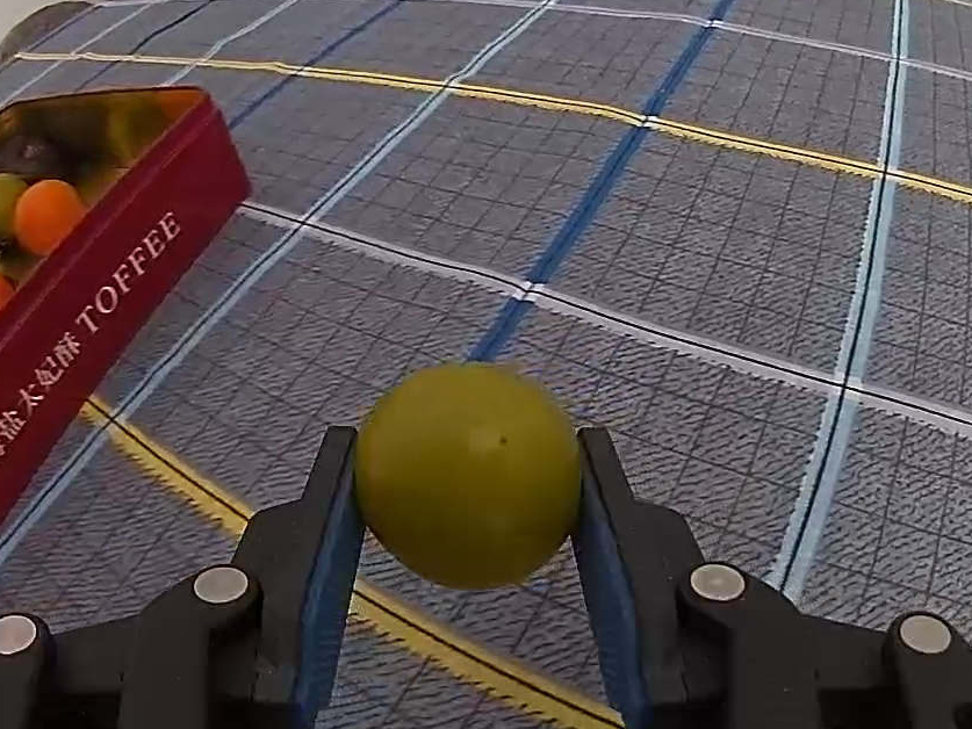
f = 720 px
Prompt: For a two-finger grasp, how wide is the yellow-green fruit near (465, 469) in centimetres? Tell me briefly.
Response: I'd put it at 3.5 centimeters.

Prompt: What's the camera's distance to the yellow-green fruit near (465, 469) in centimetres? Tell me briefly.
Response: Depth: 10.0 centimeters.

